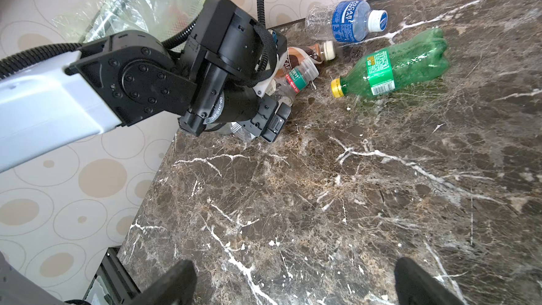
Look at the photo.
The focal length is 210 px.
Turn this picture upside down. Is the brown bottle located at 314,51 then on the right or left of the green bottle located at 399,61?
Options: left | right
right
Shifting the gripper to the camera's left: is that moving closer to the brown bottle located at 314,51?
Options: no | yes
no
